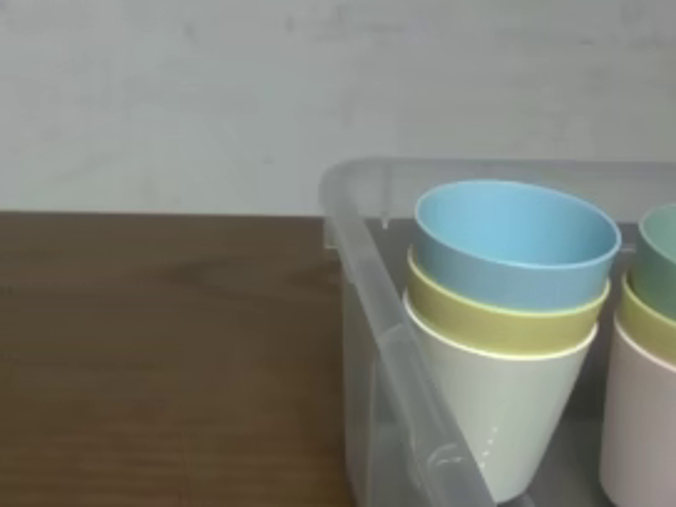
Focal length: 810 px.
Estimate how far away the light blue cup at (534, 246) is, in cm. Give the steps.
True span ≈ 7.5 cm
Edges: (416, 246), (620, 246)
Span in the image = 620 − 416 = 204 px
Depth = focal length × true span / span in the image = 810 × 7.5 / 204 = 29.8 cm
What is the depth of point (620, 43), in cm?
56.9
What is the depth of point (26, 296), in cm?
49.1
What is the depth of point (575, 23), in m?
0.559
